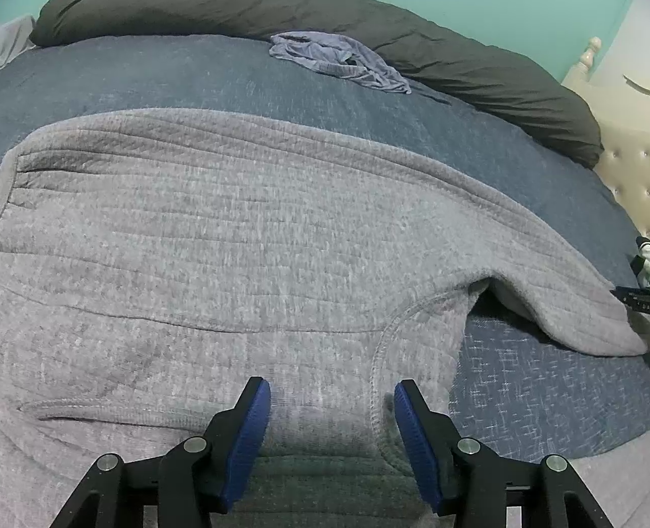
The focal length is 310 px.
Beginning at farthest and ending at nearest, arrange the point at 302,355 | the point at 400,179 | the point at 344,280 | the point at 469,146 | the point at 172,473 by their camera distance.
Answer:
the point at 469,146, the point at 400,179, the point at 344,280, the point at 302,355, the point at 172,473

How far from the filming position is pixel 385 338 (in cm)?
16.0

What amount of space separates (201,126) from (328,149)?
4.12 inches

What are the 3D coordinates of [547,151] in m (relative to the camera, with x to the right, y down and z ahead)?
(0.669, -0.368, 0.723)

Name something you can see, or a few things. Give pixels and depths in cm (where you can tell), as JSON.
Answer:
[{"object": "blue bedspread", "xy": [178, 89], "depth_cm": 32.2}, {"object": "dark grey rolled duvet", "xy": [330, 18]}, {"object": "crumpled blue-grey garment", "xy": [340, 58], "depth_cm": 54.0}]

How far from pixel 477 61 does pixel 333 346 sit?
88.7 centimetres

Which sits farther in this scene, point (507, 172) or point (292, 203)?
point (507, 172)

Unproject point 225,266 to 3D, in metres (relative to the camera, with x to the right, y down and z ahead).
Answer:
(-0.055, 0.001, 0.166)

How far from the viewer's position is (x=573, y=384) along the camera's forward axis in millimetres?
212

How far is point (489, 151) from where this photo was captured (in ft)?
1.66

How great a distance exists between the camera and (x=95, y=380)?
104mm

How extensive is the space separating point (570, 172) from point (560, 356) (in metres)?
0.81

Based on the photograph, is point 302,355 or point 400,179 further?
point 400,179

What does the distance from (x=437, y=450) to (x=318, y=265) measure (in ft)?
0.42

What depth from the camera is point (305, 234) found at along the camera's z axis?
7.76 inches

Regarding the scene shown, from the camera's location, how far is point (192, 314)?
14.0cm

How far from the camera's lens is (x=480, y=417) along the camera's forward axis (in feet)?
0.56

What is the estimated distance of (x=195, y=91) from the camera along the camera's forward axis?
1.067ft
